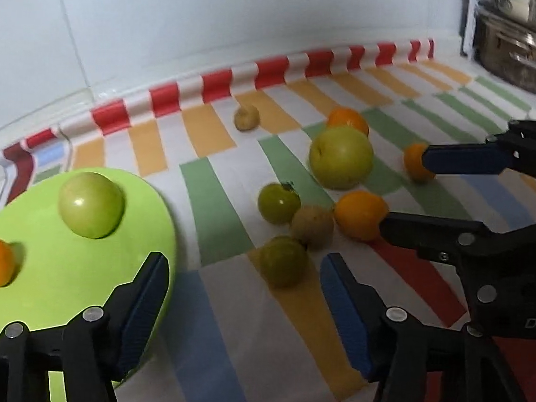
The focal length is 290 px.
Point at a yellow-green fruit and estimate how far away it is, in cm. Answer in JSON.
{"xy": [283, 259], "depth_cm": 15.9}
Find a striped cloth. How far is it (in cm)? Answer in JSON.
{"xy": [248, 386], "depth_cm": 12.3}
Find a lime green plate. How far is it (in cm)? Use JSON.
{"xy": [66, 272], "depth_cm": 18.1}
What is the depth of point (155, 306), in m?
0.096
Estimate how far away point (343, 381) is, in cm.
11.8
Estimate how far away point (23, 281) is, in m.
0.173
